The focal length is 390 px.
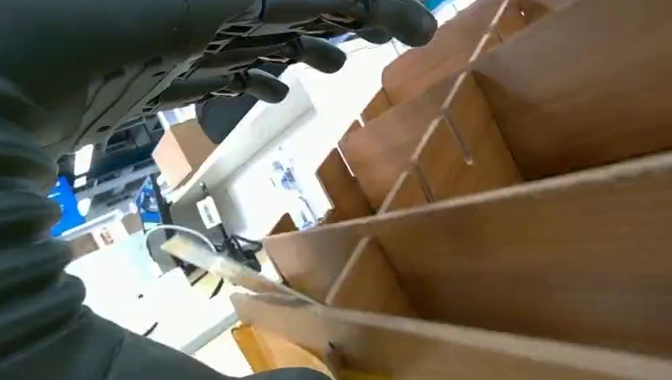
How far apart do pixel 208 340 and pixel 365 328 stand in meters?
0.358

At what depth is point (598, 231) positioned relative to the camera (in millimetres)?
68

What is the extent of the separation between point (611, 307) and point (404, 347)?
0.131 ft

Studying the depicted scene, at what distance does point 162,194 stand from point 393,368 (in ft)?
4.125

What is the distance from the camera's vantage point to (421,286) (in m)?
0.111

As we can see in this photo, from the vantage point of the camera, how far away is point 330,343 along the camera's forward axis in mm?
105

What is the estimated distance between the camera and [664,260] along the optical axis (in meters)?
0.062

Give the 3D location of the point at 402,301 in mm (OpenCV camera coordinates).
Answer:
(20, 34, 116)

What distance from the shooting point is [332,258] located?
0.460 ft

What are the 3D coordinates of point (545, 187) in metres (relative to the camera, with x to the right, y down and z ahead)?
(0.038, 0.000, 0.071)

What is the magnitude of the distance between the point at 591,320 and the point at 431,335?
35 millimetres

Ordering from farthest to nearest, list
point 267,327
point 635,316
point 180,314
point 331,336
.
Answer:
point 180,314 → point 267,327 → point 331,336 → point 635,316

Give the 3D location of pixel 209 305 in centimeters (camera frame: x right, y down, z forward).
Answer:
(-13.7, 12.4, 41.8)

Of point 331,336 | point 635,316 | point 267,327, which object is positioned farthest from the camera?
point 267,327

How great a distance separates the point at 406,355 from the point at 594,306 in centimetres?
3.8

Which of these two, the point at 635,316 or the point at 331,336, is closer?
the point at 635,316

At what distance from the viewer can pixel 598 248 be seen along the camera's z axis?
0.227 ft

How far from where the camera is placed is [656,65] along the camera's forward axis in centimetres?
11.1

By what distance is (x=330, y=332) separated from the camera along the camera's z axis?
102 mm

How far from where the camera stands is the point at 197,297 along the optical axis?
0.416m

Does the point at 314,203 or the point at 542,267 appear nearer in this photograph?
the point at 542,267

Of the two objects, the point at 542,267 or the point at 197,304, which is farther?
the point at 197,304

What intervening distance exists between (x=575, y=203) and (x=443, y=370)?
39 mm
